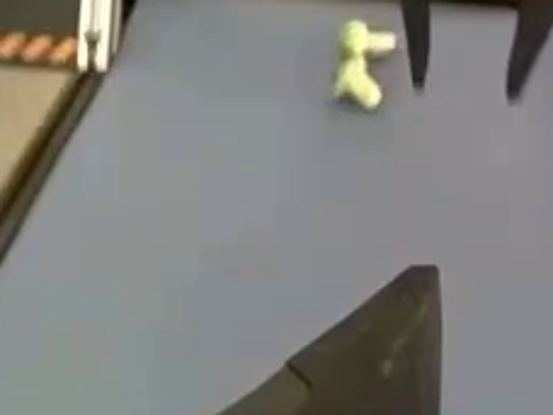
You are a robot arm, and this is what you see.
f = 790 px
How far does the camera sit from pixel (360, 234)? 43.4 cm.
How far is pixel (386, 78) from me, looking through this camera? 51.8 cm.
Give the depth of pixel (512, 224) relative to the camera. 42.7 cm.
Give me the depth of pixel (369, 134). 48.5 cm.
